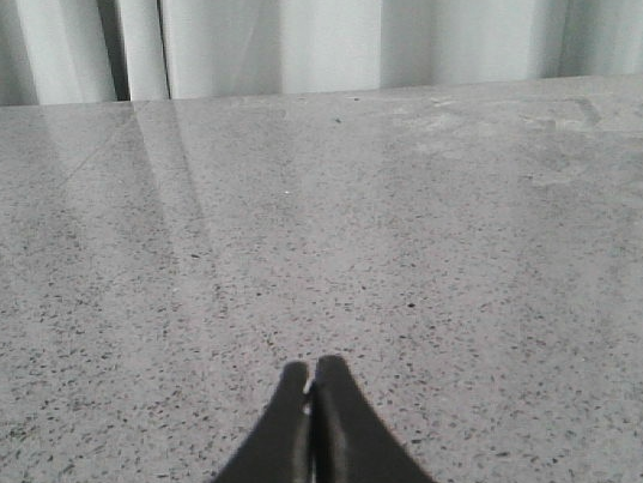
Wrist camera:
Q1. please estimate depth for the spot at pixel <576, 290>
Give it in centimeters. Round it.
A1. 29 centimeters

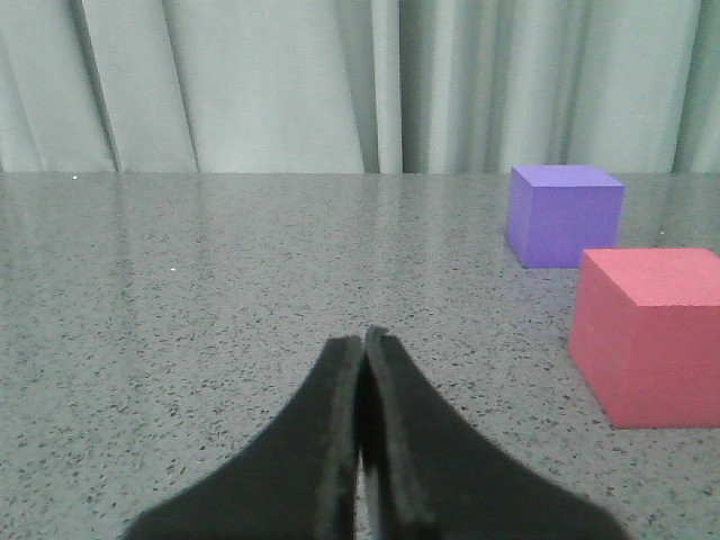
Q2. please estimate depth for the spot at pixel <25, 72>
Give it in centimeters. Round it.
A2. 60 centimeters

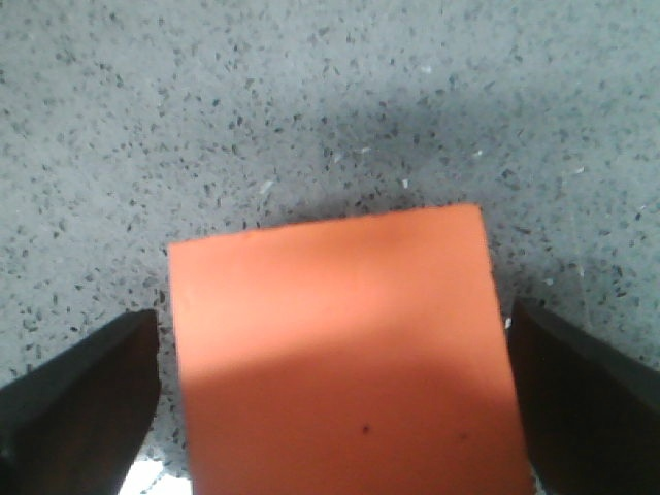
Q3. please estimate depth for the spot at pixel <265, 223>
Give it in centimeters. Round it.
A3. 15 centimeters

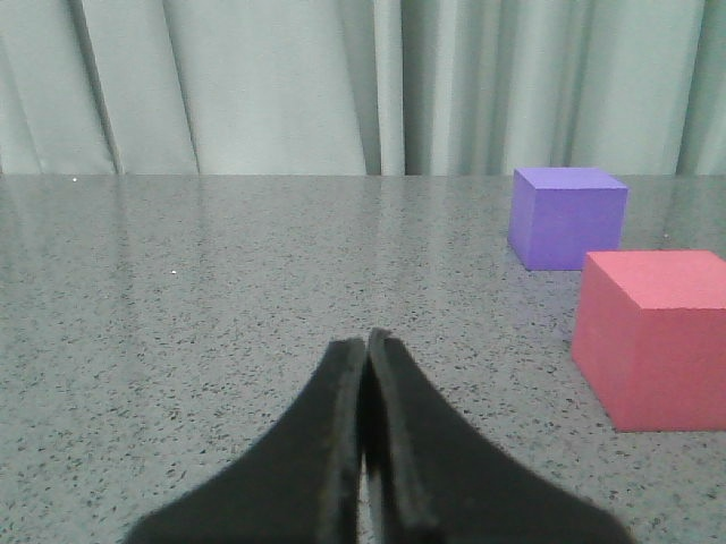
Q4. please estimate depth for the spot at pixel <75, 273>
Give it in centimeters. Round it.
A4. 40 centimeters

